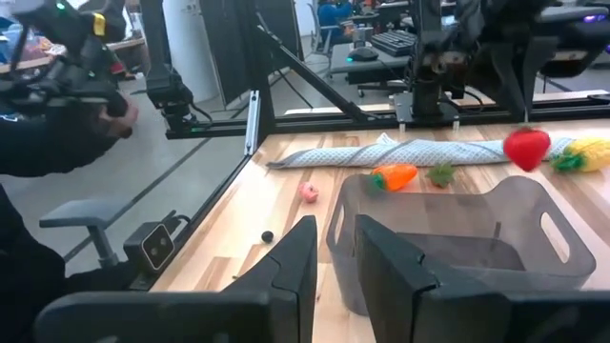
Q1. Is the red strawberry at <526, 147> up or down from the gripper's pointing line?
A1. down

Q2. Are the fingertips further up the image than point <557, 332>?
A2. yes

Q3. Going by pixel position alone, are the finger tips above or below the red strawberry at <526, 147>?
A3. below

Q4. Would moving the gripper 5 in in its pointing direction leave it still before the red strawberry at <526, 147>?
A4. yes

